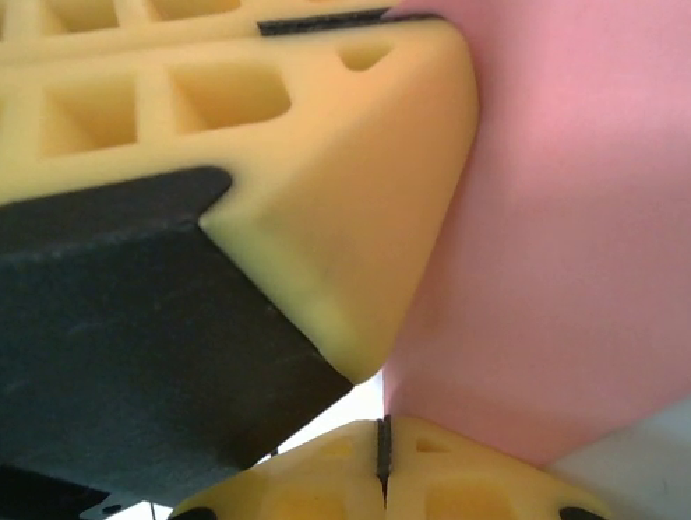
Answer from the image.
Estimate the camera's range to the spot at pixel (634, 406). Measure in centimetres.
The depth is 6 centimetres.
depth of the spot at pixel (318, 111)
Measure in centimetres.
Around 5 centimetres.
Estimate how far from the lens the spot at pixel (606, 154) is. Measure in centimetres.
Estimated at 6 centimetres.
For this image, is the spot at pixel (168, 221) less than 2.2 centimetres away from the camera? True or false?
false
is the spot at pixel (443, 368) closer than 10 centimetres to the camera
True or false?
true
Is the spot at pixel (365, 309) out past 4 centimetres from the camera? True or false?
true
